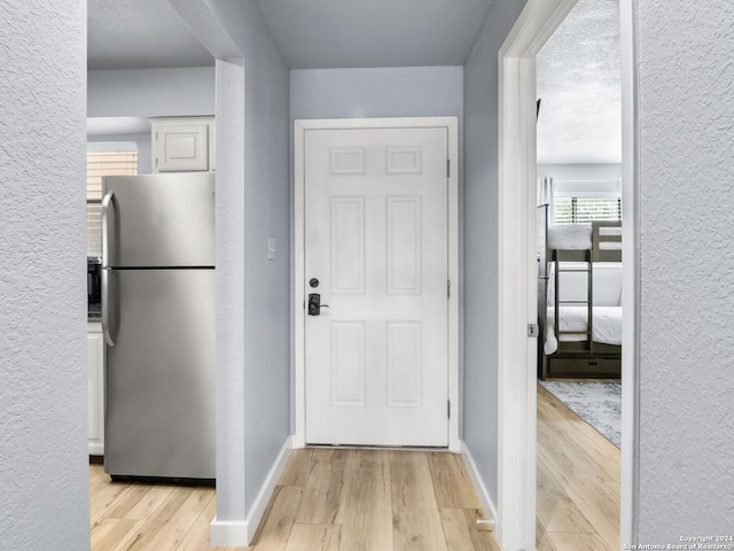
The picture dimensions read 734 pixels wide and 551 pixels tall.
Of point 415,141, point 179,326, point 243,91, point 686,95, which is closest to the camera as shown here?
point 686,95

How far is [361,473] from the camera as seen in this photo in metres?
2.63

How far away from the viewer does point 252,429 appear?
2.13m

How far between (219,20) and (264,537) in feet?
6.94

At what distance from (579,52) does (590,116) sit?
1.49 metres

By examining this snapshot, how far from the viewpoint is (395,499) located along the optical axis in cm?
232

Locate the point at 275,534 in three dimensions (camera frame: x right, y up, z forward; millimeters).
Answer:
(-405, -1150, 2057)

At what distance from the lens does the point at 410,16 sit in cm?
234

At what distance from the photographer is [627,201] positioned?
0.97 meters

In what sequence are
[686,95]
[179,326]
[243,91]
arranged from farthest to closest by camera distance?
[179,326] > [243,91] > [686,95]

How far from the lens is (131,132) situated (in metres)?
3.42

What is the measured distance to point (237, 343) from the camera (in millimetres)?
1977

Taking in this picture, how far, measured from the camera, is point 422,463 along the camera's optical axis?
2777 millimetres

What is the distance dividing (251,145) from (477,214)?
122 cm

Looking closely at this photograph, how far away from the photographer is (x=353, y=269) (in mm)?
2982

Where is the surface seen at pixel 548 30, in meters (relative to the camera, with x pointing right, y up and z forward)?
(0.65, 0.88, 1.66)

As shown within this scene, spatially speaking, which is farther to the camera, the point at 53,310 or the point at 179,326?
the point at 179,326

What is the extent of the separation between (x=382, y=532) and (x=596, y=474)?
1.37 m

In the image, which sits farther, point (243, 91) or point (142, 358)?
point (142, 358)

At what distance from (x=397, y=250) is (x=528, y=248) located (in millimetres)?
1139

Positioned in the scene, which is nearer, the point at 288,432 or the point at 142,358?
the point at 142,358

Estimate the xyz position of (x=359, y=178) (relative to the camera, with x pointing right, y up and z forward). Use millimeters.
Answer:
(-48, 621, 2965)

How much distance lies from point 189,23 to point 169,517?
213cm
